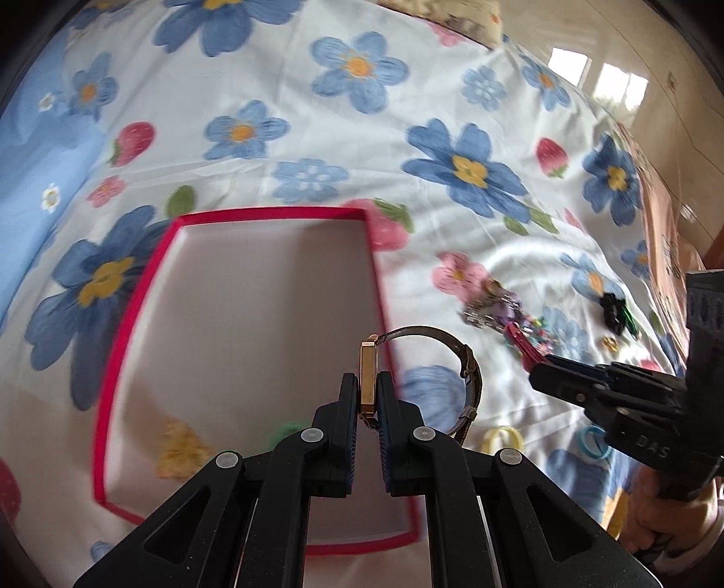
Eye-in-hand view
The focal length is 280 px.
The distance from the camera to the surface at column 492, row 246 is 0.354 m.
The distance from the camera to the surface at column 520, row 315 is 0.285 m.
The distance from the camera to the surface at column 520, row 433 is 0.193 m.
